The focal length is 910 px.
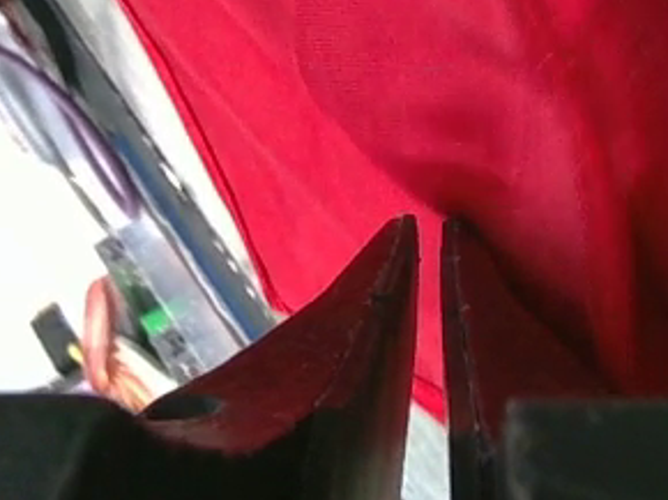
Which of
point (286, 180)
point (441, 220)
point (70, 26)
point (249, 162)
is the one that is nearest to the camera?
point (441, 220)

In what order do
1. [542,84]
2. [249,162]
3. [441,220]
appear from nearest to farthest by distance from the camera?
[542,84] < [441,220] < [249,162]

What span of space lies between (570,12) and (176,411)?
0.051 metres

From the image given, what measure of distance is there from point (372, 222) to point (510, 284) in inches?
2.71

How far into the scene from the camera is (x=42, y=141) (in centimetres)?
105.9

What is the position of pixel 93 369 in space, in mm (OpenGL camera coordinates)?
(-278, -136, -1137)

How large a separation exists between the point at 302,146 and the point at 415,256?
0.229ft

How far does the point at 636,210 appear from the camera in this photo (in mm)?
95

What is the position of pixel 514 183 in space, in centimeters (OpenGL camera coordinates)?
(2.4, 0.9, -11.8)

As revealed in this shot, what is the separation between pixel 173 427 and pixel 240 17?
0.462ft

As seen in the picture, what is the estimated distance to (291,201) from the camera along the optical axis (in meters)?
0.242

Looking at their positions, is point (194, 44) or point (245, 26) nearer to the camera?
point (245, 26)

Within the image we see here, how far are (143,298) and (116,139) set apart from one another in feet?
1.793

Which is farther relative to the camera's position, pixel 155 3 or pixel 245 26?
pixel 155 3

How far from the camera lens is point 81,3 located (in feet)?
1.268

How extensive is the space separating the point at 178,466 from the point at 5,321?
2809 mm

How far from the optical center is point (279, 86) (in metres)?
0.196

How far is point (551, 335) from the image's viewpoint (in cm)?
9.5

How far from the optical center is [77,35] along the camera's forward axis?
1.428 feet

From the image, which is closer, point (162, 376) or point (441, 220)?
point (441, 220)

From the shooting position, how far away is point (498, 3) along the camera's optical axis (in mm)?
97

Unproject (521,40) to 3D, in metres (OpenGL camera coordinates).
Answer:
(0.021, 0.023, -0.097)

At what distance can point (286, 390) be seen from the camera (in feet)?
0.280
